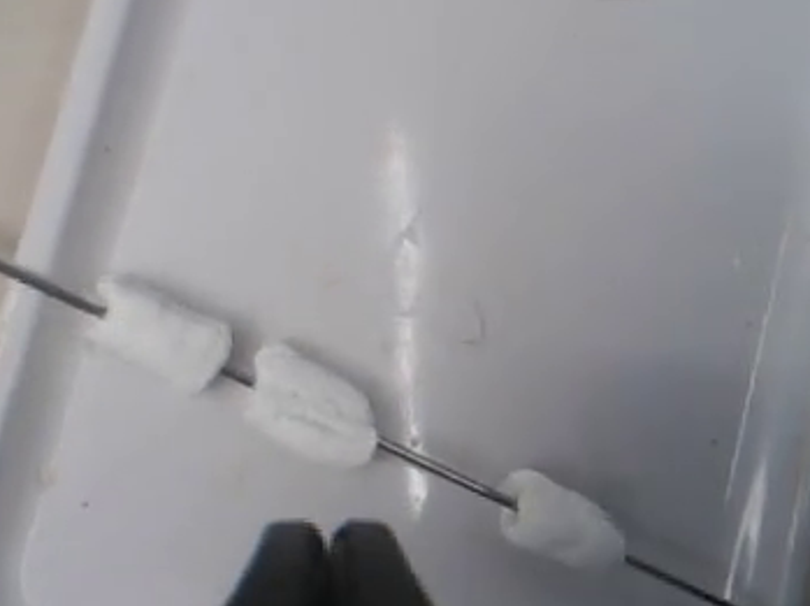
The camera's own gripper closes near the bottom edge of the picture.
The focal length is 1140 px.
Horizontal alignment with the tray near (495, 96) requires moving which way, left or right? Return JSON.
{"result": "right"}

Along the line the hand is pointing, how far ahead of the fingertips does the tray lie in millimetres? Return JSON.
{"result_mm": 171}

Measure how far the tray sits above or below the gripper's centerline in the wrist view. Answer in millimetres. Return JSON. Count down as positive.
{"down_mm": -21}

